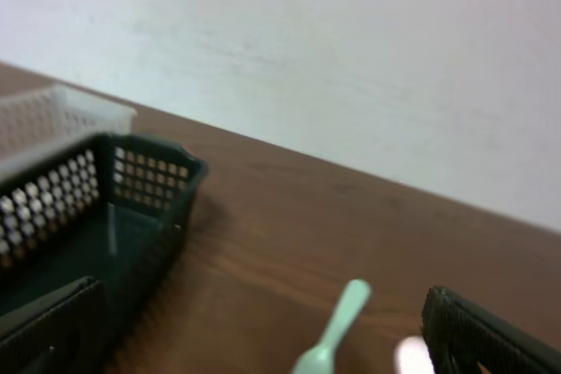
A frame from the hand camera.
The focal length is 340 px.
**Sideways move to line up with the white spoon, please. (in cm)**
10.2 to the right

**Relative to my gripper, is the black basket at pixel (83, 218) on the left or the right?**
left

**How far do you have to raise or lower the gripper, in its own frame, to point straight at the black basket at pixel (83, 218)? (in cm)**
10.4 down

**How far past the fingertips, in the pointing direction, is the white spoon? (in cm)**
20.1

